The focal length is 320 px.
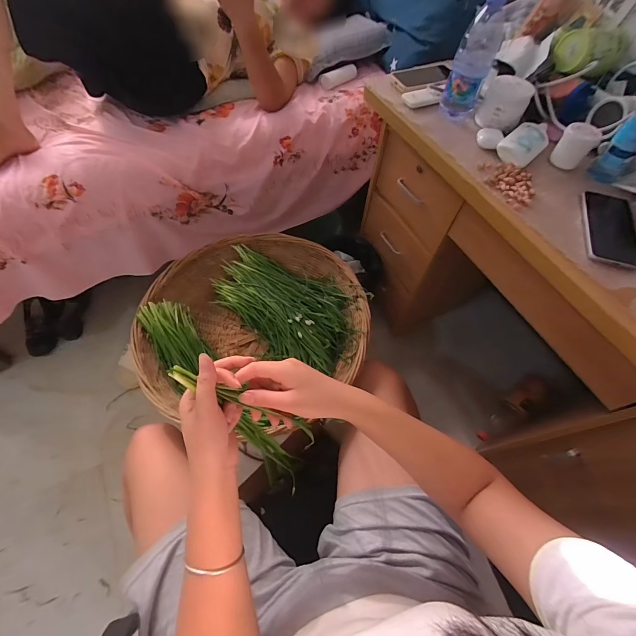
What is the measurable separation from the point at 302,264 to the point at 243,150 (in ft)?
1.257

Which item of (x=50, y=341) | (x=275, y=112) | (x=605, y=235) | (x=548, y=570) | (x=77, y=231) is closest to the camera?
(x=548, y=570)

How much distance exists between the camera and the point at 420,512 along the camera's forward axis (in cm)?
49.6

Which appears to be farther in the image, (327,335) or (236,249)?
(236,249)

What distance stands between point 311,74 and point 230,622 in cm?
131.0

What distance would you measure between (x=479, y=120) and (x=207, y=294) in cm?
70.6

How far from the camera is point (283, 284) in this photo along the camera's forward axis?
74.5cm

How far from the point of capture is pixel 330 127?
954mm

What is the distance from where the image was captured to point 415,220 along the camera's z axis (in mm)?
866

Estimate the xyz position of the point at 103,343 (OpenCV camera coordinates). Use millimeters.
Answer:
(-807, 97, 1202)

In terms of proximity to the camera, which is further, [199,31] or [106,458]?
[106,458]

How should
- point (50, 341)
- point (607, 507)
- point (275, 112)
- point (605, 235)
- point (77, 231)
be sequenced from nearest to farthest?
point (605, 235) < point (607, 507) < point (77, 231) < point (275, 112) < point (50, 341)

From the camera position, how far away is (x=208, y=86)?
969mm

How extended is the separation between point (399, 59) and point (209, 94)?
0.611m

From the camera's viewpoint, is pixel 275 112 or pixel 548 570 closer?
pixel 548 570

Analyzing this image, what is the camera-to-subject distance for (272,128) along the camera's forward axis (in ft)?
3.010

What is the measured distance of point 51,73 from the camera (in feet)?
3.374

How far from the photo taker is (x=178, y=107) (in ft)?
3.286

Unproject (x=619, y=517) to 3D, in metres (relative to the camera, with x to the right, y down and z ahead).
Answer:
(0.613, 0.405, 0.649)

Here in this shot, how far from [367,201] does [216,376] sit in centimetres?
84.8

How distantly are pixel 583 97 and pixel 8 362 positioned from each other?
180.6 centimetres

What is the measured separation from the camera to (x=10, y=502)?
0.924 meters

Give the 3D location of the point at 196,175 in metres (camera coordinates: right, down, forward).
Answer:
(-0.333, -0.393, 0.879)
